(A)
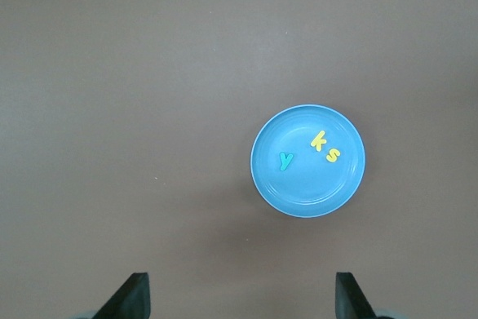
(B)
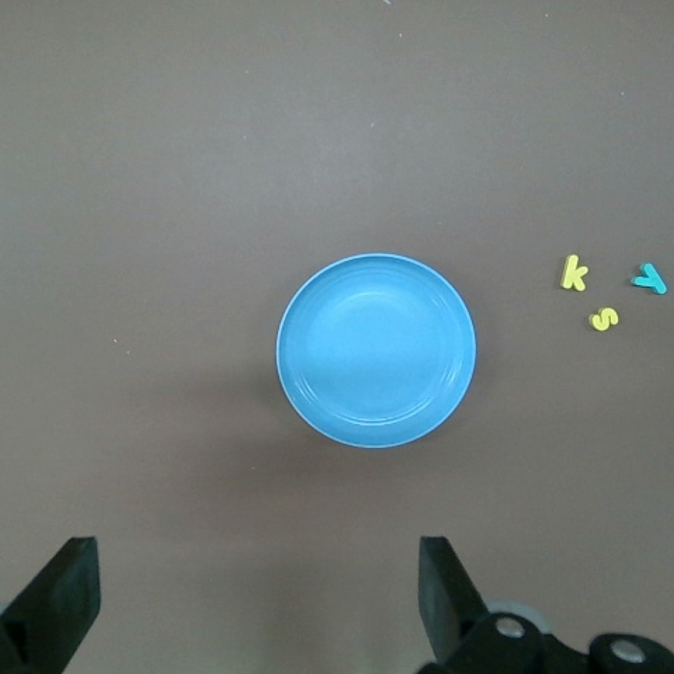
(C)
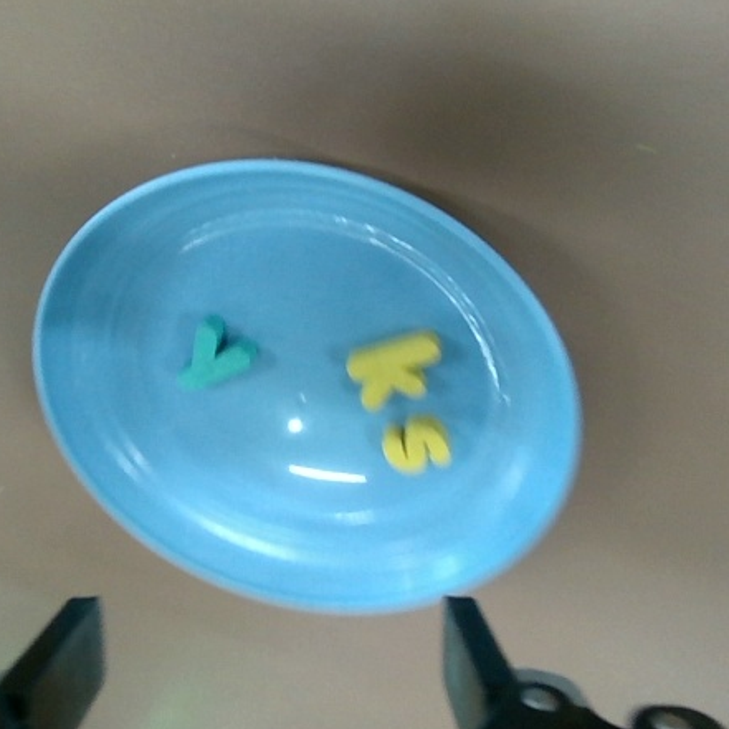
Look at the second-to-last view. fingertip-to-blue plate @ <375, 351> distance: 16 inches
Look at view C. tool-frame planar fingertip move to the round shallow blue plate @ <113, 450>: Left by 3 inches, then up by 1 inch
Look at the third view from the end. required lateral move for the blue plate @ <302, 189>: Right
